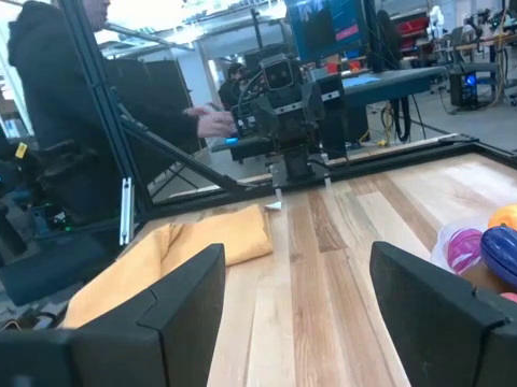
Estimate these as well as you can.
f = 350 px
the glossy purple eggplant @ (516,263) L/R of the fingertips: Right
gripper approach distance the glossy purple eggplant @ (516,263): 131 mm
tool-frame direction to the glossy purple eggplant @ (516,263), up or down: Down
